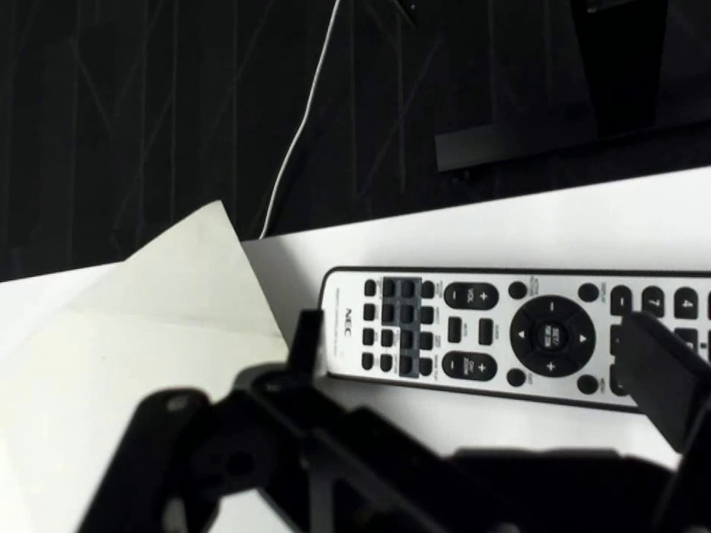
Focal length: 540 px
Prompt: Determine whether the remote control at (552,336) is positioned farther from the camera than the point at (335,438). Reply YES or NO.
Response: YES

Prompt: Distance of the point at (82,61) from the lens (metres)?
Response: roughly 1.492 metres

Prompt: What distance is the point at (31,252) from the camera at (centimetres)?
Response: roughly 155.3 centimetres

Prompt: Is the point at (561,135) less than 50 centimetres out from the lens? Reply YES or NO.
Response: NO

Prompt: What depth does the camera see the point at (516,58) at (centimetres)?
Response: roughly 92.0 centimetres

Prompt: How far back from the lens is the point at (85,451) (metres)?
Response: roughly 0.280 metres

